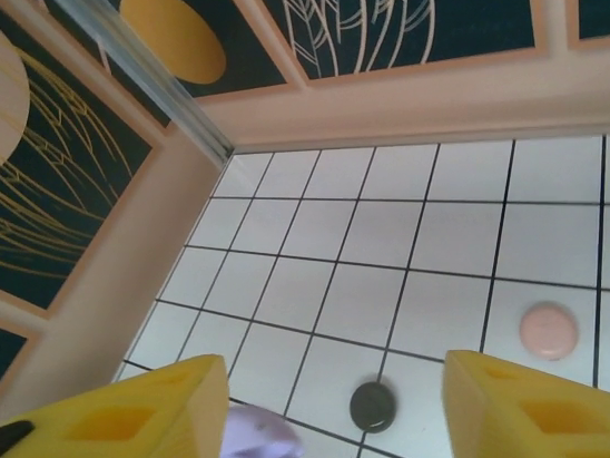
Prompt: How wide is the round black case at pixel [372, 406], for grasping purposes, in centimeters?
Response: 4.7 centimeters

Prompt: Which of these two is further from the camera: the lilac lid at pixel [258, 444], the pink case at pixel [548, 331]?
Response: the pink case

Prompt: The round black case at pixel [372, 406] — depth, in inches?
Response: 17.5 inches

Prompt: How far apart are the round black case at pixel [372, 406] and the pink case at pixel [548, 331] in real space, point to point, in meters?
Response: 0.187 meters

